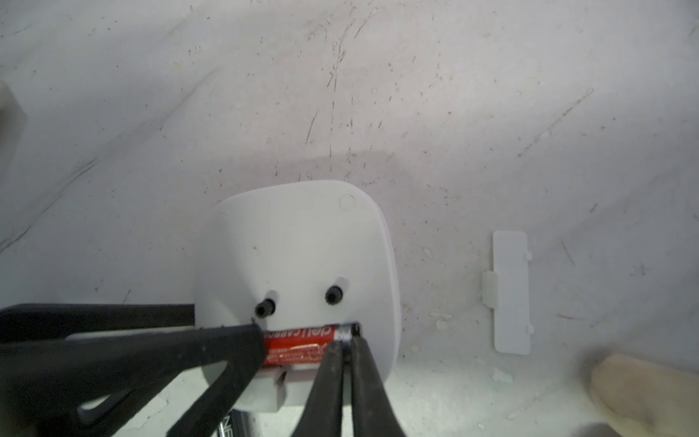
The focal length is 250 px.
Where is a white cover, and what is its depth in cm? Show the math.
Position in the image: (510, 291)
Opposite edges: (481, 293), (529, 292)
Span in the image = √((529 - 481)² + (293 - 292)²) = 48 px
Physical span ≈ 2.4 cm
Depth = focal length × physical span / span in the image = 250 × 2.4 / 48 = 12.5 cm
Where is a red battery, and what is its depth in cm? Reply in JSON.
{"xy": [299, 346], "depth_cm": 10.1}
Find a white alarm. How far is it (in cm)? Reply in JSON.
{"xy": [295, 245], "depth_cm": 10.7}
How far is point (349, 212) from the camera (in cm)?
10.5
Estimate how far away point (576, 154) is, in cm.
13.4
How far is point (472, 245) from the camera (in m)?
0.134
